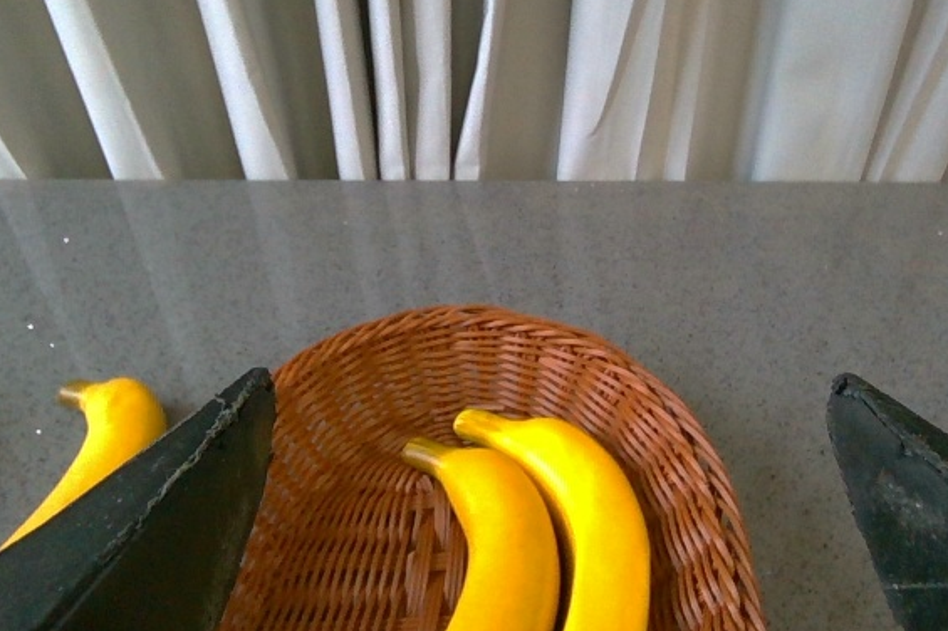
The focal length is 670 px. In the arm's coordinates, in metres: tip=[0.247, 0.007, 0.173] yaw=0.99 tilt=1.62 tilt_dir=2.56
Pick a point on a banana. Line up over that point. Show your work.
Banana: pixel (103, 435)
Going straight down, the gripper lands: below the image
Error right in the image ≈ -0.222 m
Error up in the image ≈ 0.185 m
Image right, in the arm's axes = (cos(yaw), sin(yaw)) = (cos(0.99), sin(0.99)) = (0.549, 0.836)
Image up, in the arm's axes = (-sin(yaw), cos(yaw)) = (-0.836, 0.549)
Move = error right × image right + error up × image up = -0.222 × (0.549, 0.836) + 0.185 × (-0.836, 0.549) = (-0.277, -0.084) m
New position = tip + move = (0.247, 0.007) + (-0.277, -0.084) = (-0.030, -0.077) m
Length of the move = √((-0.277)² + (-0.084)²) = 0.289 m
Lined up before moving (within 0.02 m)? 0.289 ≥ 0.02, so no
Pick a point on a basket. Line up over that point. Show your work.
Basket: pixel (665, 452)
Going straight down, the gripper lands: below the image
Error right in the image ≈ 0.065 m
Error up in the image ≈ 0.154 m
Image right, in the arm's axes = (cos(yaw), sin(yaw)) = (cos(0.99), sin(0.99)) = (0.549, 0.836)
Image up, in the arm's axes = (-sin(yaw), cos(yaw)) = (-0.836, 0.549)
Move = error right × image right + error up × image up = 0.065 × (0.549, 0.836) + 0.154 × (-0.836, 0.549) = (-0.093, 0.139) m
New position = tip + move = (0.247, 0.007) + (-0.093, 0.139) = (0.154, 0.146) m
Length of the move = √((-0.093)² + 0.139²) = 0.167 m
Lined up before moving (within 0.02 m)? 0.167 ≥ 0.02, so no
